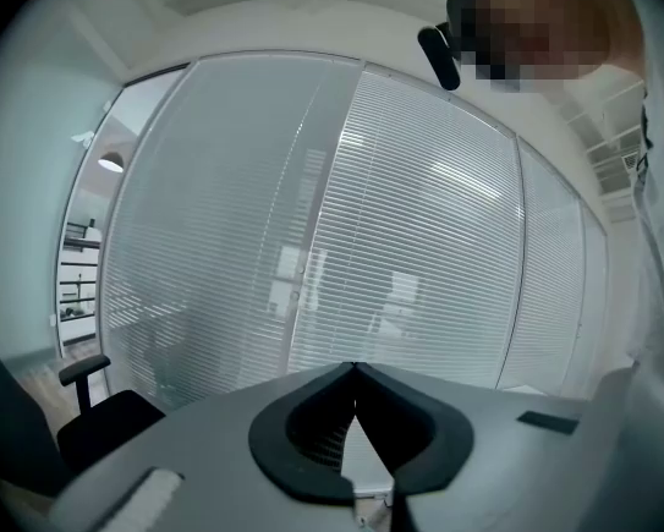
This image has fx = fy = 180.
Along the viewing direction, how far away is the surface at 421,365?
66.6 centimetres.
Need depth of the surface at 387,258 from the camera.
69.2 centimetres.
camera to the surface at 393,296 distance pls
68.3 centimetres.
